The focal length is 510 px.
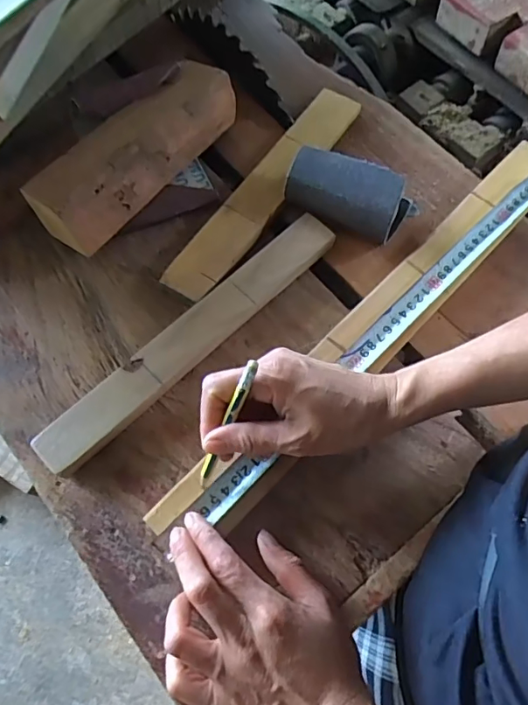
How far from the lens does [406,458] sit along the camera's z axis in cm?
39.4

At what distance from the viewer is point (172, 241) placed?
467mm

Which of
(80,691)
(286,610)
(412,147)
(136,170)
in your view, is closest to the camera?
(286,610)

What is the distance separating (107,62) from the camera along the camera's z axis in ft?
1.801

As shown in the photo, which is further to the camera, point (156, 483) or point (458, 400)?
point (156, 483)

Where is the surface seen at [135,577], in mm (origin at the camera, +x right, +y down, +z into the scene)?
(-91, 158, 362)

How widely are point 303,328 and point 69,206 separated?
0.701 ft

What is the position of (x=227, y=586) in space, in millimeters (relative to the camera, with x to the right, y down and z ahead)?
(-23, 145, 319)

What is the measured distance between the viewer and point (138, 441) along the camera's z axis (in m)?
0.395

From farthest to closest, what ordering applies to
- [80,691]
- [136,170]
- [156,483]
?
[80,691], [136,170], [156,483]

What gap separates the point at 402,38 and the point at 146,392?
594 mm

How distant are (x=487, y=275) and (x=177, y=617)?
365mm

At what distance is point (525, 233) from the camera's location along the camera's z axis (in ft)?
1.518

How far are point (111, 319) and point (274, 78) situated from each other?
11.30 inches

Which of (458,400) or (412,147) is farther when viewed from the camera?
(412,147)

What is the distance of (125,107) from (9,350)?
237mm

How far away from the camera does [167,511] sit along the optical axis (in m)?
0.363

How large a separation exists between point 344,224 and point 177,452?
0.793 ft

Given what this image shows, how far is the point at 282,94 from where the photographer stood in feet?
1.650

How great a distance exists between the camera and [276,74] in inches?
19.98

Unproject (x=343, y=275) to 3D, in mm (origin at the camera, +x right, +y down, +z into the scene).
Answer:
(71, -69, 458)

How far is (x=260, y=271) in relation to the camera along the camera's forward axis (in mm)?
434
